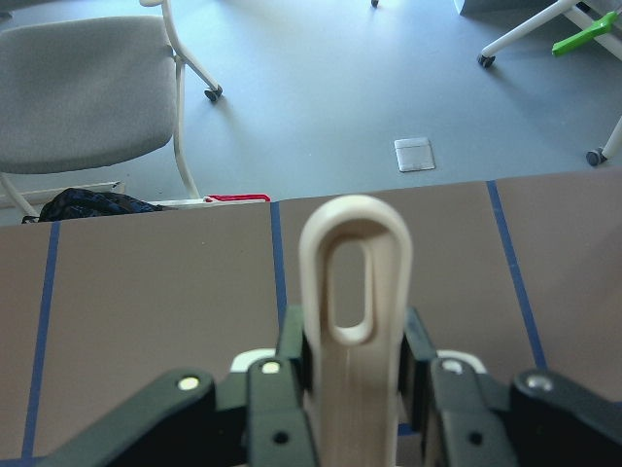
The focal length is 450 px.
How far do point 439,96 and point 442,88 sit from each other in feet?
0.133

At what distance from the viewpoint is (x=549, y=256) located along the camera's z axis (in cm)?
44.8

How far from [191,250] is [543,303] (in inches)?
13.80

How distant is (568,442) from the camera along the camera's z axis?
9.4 centimetres

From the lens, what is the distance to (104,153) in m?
0.939

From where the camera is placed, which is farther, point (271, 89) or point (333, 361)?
point (271, 89)

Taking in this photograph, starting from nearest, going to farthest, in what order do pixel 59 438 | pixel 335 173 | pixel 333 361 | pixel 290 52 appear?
pixel 333 361 < pixel 59 438 < pixel 335 173 < pixel 290 52

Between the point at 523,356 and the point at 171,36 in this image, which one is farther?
the point at 171,36

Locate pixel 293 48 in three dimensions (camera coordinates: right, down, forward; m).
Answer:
(-0.076, -0.663, 1.621)

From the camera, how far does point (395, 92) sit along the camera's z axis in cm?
151.5

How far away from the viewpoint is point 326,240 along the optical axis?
0.416ft

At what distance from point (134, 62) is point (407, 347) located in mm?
1093

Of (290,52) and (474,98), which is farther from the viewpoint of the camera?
(290,52)

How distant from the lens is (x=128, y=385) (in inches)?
16.22

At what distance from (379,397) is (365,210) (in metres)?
0.064

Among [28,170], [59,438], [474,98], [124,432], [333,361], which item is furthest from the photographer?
[474,98]

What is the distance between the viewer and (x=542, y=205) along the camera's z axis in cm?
46.9

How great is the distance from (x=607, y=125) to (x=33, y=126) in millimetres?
1619

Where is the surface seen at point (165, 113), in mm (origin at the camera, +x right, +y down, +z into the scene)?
(-326, -260, 982)

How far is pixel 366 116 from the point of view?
1475 mm

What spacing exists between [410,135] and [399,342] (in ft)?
4.511

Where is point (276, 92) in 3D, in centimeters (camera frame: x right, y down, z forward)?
(-13.1, -47.4, 153.0)

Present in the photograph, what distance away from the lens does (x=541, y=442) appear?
0.099m
